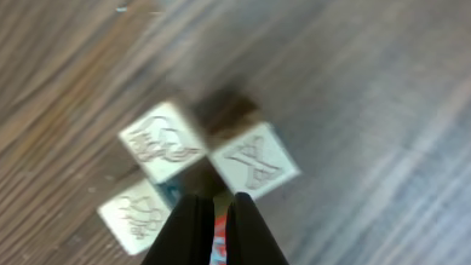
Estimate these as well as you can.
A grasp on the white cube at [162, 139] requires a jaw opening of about 3.2 cm.
